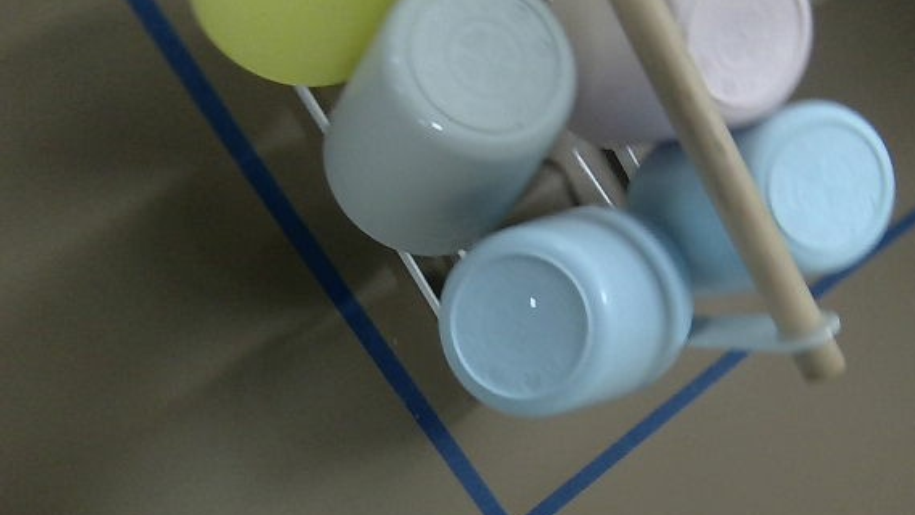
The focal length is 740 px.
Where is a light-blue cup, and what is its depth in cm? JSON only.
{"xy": [566, 311], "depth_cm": 21.7}
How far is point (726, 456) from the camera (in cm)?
42.3
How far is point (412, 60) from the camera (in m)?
0.20
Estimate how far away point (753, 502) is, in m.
0.43
